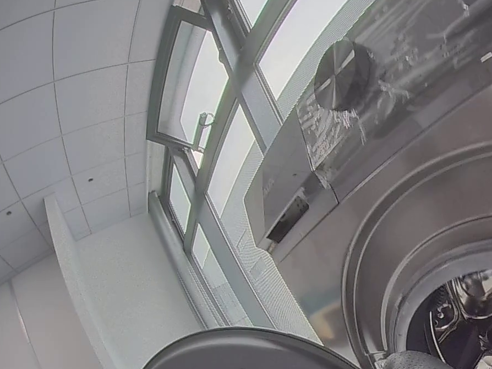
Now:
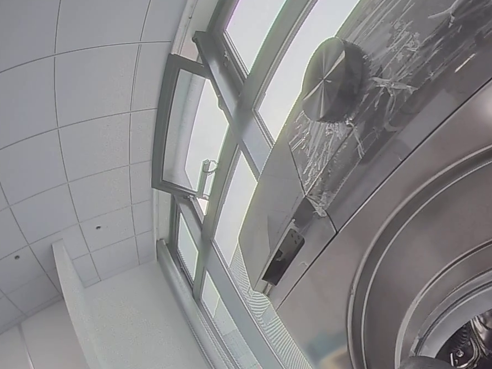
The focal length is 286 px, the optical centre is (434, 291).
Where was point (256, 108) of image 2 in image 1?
[257, 62]
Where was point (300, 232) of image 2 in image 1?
[306, 200]
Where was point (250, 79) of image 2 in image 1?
[253, 34]
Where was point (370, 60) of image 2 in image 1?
[376, 61]
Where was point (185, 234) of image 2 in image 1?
[178, 186]
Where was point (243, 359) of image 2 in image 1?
[231, 311]
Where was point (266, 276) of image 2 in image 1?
[271, 235]
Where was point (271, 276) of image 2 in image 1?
[275, 235]
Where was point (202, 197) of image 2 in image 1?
[197, 150]
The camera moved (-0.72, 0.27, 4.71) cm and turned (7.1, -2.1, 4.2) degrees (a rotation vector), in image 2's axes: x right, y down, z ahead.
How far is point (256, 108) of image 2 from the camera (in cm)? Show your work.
Match in image 1: (257, 62)
Lens distortion: too large to triangulate
Depth by eye ≈ 131.9 cm
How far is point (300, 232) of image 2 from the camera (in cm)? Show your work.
Match in image 1: (306, 200)
Lens distortion: too large to triangulate
Depth by eye ≈ 24.8 cm
